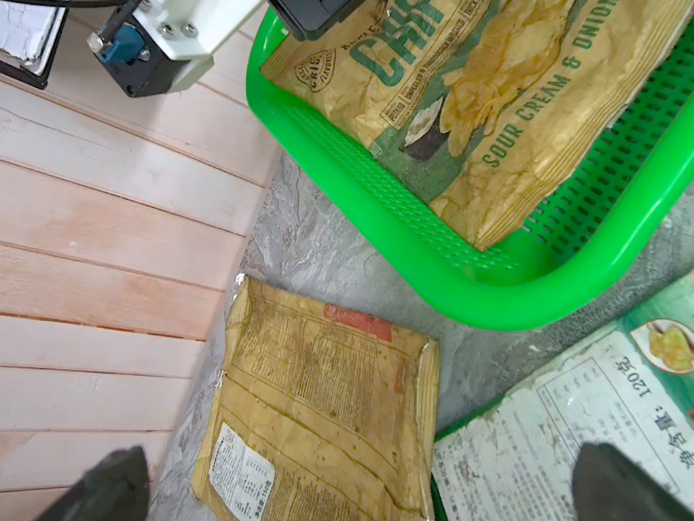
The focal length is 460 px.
1. Required end-effector translation to the tan bag located at [311, 473]? Tell me briefly.
Estimate: 3.9 centimeters left, 24.9 centimeters down and 16.6 centimeters forward.
